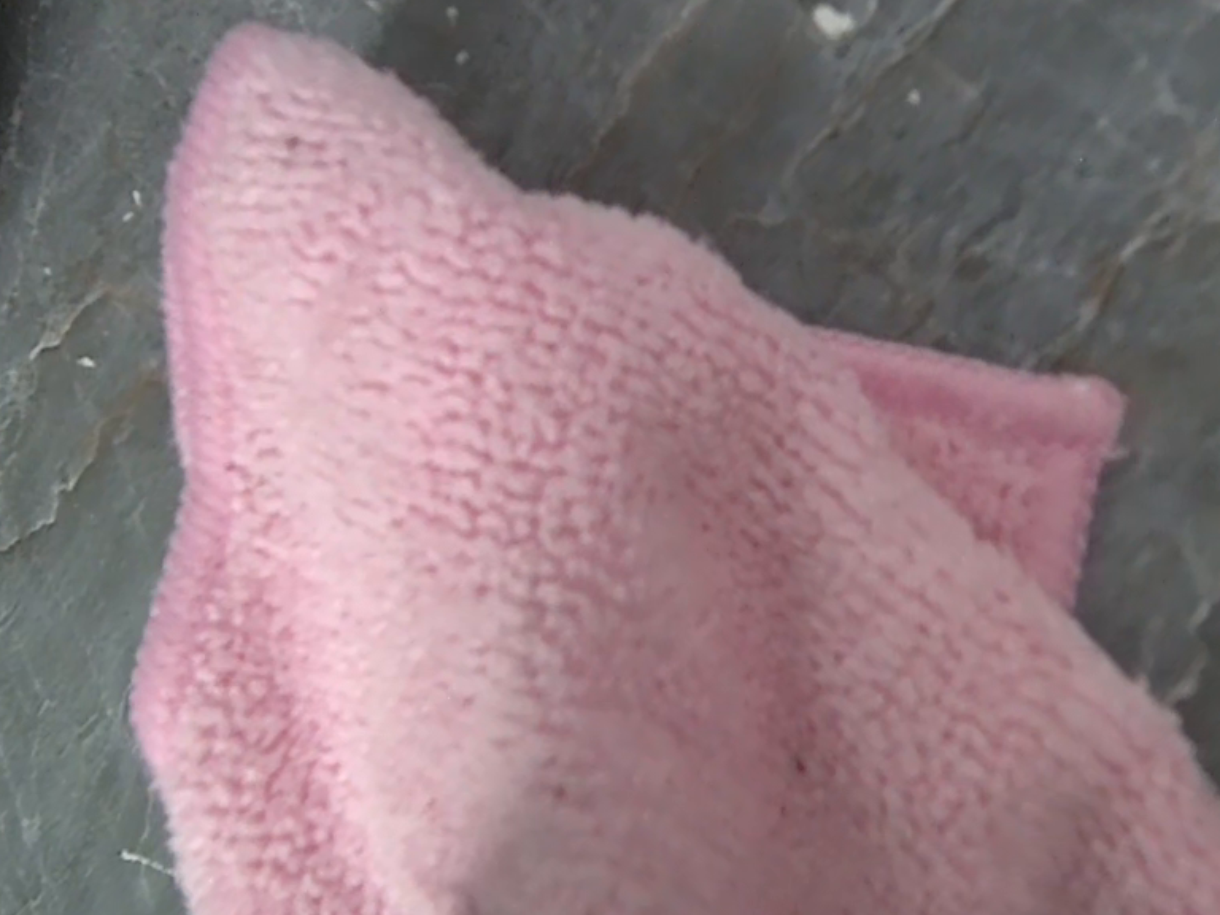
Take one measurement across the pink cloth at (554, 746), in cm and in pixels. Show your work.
Physical size ≈ 10.5 cm
Endpoints: (191, 911), (1094, 501)
Apparent size = √((1094 - 191)² + (911 - 501)²) = 992 px
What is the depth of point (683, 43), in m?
0.118
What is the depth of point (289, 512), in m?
0.113
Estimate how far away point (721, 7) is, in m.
0.116
